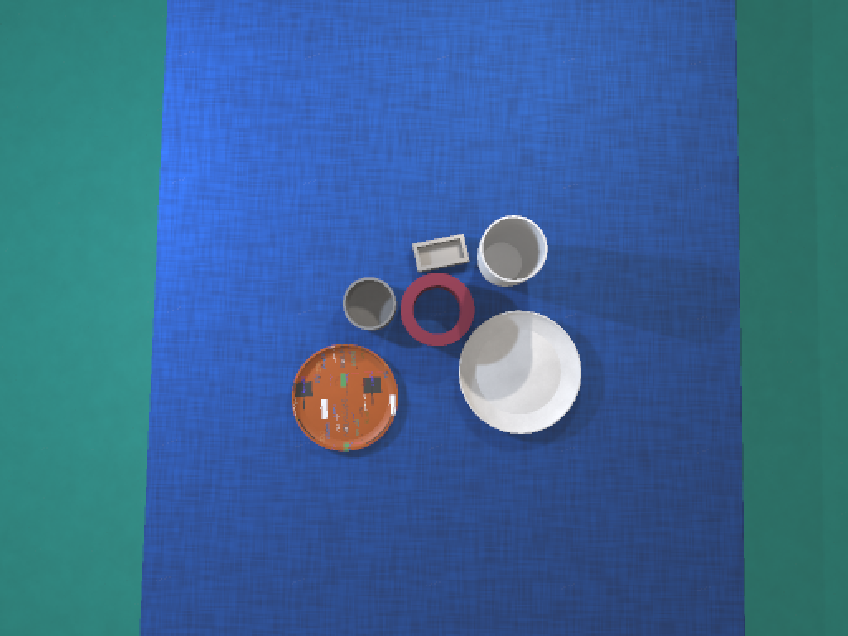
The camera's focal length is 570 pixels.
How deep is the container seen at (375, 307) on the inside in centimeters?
3.9
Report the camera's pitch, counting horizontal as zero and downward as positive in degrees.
87
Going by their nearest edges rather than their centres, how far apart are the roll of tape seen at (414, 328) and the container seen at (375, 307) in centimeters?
0.9
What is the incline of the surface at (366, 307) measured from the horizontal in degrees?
0
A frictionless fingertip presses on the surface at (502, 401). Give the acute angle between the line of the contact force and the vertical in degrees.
1
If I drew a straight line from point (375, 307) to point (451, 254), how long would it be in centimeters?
15.1
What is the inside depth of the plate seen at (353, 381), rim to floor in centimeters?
0.9
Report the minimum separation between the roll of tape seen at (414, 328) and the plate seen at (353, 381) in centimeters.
6.0
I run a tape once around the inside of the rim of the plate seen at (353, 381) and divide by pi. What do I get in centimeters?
16.4
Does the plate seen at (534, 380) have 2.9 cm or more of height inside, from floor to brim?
No
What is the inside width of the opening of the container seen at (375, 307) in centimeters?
7.4
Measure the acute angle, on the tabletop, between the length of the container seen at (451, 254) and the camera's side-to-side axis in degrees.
12
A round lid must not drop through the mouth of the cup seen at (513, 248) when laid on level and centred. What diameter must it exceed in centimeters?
8.8
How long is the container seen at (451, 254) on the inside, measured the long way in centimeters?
7.1
